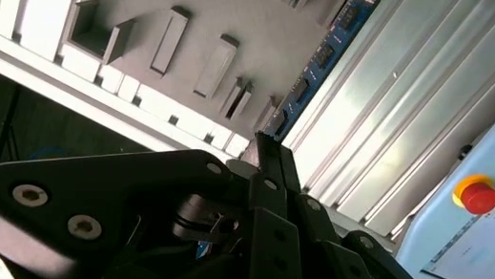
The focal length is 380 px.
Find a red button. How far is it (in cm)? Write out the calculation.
Position in the image: (479, 198)
Opposite edges: (467, 186), (492, 211)
Span in pixels = sqrt((492 - 467)**2 + (211 - 186)**2) = 35 px
Actual span ~ 3.1 cm
Distance from the camera = focal length * actual span / span in pixels = 380 * 3.1 / 35 = 33.7 cm
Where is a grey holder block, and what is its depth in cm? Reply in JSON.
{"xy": [106, 45], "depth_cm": 32.4}
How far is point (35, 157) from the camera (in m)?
1.34
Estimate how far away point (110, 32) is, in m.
0.33
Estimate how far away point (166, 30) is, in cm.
31.6
